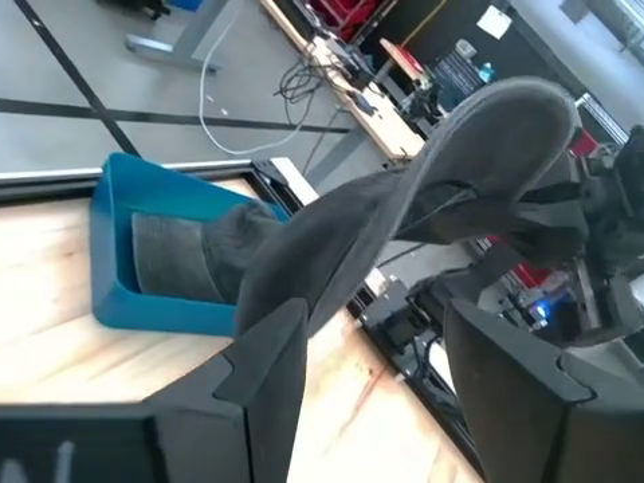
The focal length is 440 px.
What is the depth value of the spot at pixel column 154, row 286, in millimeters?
Approximately 424 millimeters.
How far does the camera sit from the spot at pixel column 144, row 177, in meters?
0.515 meters.
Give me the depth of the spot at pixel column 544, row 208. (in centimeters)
29.0 centimeters, roughly.
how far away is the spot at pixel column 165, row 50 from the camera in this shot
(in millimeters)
It's about 2771 millimeters away.
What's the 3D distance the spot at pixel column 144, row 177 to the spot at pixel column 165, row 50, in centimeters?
I'd say 264.0 centimeters.
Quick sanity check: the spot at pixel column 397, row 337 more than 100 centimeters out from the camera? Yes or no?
no
